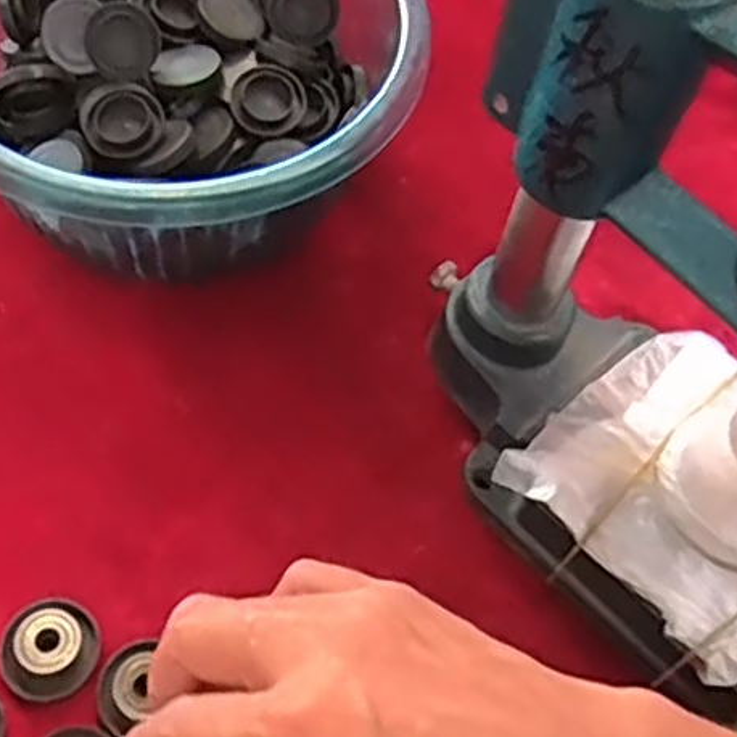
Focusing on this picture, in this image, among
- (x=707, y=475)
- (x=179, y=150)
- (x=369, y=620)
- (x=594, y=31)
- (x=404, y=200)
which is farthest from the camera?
(x=404, y=200)

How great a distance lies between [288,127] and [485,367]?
139mm

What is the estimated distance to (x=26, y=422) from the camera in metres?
0.387

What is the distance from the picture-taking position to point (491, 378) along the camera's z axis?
385 mm

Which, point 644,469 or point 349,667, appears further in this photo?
point 644,469

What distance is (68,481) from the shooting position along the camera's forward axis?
0.377 metres

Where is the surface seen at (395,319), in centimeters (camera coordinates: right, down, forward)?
(1.1, -2.1, 42.2)

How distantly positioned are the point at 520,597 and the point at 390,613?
91 mm

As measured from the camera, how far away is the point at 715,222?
29.3cm

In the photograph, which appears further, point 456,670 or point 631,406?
point 631,406

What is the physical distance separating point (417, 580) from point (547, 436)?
71mm

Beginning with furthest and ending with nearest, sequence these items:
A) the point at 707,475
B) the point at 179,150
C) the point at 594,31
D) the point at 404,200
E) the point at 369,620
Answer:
the point at 404,200 > the point at 179,150 > the point at 707,475 > the point at 369,620 > the point at 594,31

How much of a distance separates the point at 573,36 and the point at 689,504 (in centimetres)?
16.8

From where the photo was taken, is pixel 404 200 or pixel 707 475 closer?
pixel 707 475

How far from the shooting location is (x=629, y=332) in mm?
403

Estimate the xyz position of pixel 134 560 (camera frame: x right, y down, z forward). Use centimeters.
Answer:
(-8.7, 7.1, 36.2)

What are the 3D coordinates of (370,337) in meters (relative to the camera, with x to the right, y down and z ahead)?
(0.001, -0.014, 0.417)

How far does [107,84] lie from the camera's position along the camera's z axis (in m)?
0.415

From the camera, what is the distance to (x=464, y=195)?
45.5 centimetres

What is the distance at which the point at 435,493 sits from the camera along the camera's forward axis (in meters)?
0.385

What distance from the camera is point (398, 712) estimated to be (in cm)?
26.2

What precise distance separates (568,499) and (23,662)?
19.3 centimetres

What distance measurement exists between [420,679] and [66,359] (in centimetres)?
20.8
